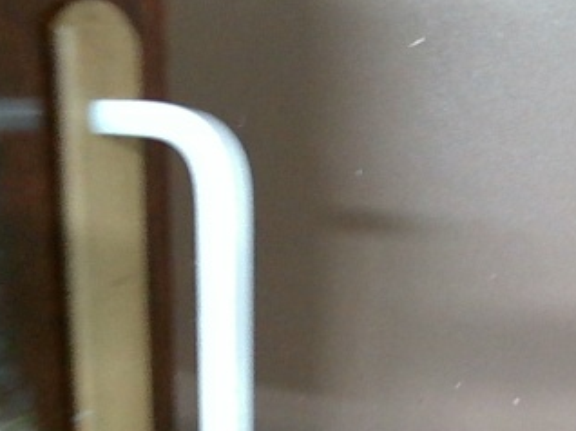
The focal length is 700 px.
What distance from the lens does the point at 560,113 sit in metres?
0.267

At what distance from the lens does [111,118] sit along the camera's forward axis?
0.162 meters

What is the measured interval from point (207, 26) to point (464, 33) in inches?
4.29

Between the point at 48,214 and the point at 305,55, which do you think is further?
the point at 305,55

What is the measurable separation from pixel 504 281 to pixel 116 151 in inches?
6.79

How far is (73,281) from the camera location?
157 millimetres

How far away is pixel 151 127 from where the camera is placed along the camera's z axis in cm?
16.0

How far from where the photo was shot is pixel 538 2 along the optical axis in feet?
0.879

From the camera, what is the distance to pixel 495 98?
276 mm

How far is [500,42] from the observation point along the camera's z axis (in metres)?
0.274

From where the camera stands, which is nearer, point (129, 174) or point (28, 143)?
point (28, 143)

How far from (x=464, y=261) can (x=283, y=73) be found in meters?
0.109

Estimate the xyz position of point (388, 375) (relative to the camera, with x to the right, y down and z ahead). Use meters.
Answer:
(0.044, 0.070, 0.299)

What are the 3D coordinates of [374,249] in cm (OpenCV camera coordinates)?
(3.7, 1.4, 29.7)

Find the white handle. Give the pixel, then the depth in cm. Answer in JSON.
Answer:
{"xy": [220, 408], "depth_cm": 16.2}

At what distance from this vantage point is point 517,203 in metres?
0.275

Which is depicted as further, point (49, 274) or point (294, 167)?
point (294, 167)

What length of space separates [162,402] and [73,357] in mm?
35
